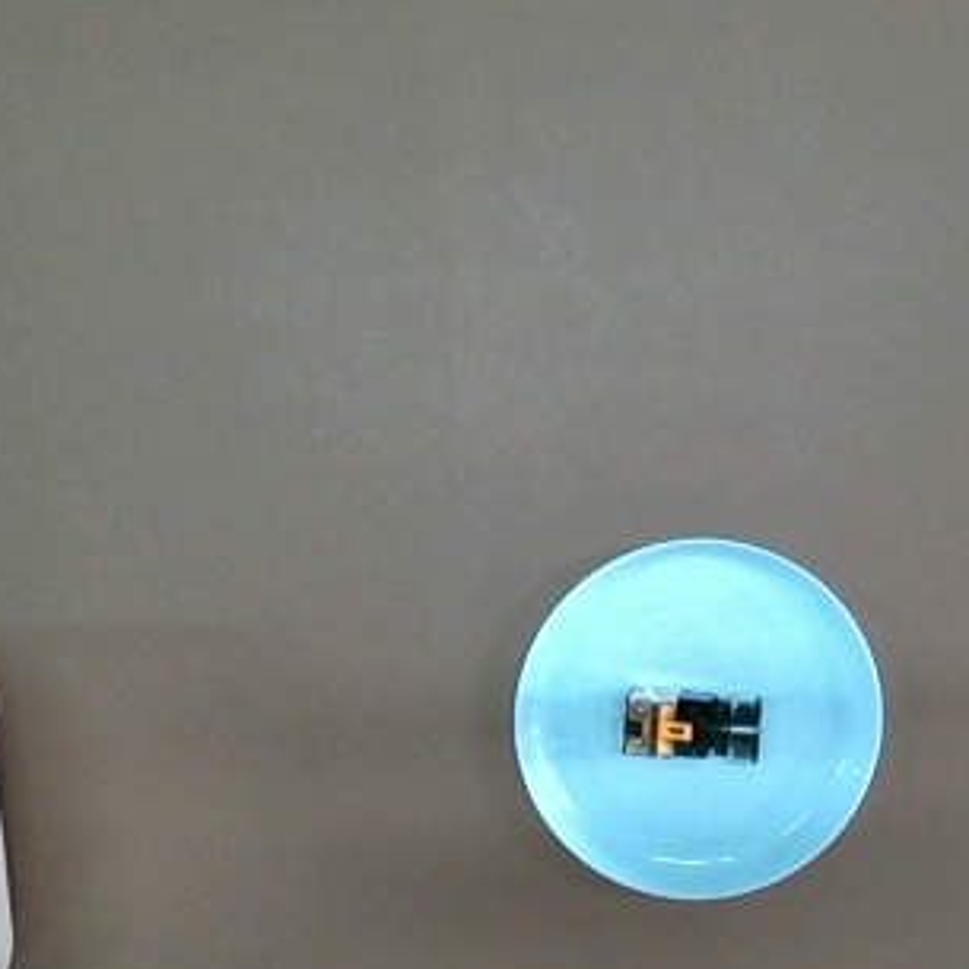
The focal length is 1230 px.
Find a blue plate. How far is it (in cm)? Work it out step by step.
Pixel: (725, 617)
Endpoints: (516, 719), (881, 719)
Apparent size = 881 − 516 = 365 px
Physical size ≈ 18.4 cm
Distance = focal length × physical size ÷ apparent size = 1230 × 18.4 ÷ 365 = 62.0 cm
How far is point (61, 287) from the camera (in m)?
0.59
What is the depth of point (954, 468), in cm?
62.1
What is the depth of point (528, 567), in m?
0.62
